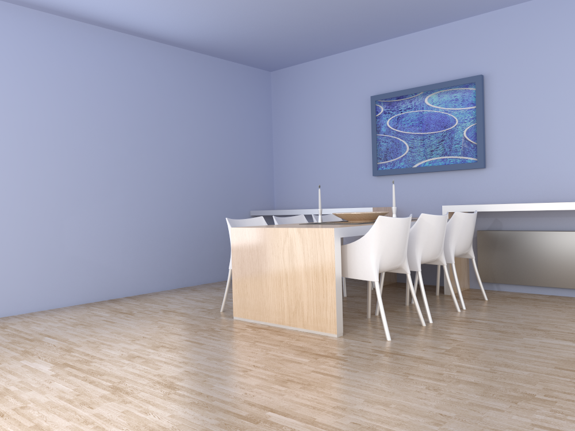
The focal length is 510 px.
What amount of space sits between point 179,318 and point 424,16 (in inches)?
144

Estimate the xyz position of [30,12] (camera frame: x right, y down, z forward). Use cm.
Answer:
(-228, -180, 453)

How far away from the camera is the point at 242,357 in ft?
9.66

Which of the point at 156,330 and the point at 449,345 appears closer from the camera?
the point at 449,345

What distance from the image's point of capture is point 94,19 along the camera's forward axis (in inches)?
190

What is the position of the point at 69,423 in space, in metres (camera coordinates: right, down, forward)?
(-0.89, 0.85, 2.09)

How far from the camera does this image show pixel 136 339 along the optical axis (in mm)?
3445

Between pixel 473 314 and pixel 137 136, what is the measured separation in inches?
144

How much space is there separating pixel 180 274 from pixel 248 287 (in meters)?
2.04

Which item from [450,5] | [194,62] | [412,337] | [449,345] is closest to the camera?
[449,345]

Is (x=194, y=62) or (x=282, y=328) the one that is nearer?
(x=282, y=328)

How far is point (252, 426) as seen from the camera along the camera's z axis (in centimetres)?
201

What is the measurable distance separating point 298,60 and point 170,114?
180 cm

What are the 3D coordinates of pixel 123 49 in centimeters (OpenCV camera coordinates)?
(-168, -169, 521)

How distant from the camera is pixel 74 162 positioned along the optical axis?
4.81 m

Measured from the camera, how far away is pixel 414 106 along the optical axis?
5392 millimetres

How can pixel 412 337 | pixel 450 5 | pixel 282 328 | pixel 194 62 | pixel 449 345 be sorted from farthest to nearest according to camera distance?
pixel 194 62 → pixel 450 5 → pixel 282 328 → pixel 412 337 → pixel 449 345

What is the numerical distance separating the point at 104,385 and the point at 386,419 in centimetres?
140

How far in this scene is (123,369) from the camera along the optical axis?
278 centimetres

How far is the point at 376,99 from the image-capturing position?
224 inches

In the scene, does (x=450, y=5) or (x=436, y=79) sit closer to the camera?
(x=450, y=5)

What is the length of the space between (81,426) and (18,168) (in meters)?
3.09

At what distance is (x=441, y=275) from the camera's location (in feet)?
17.5
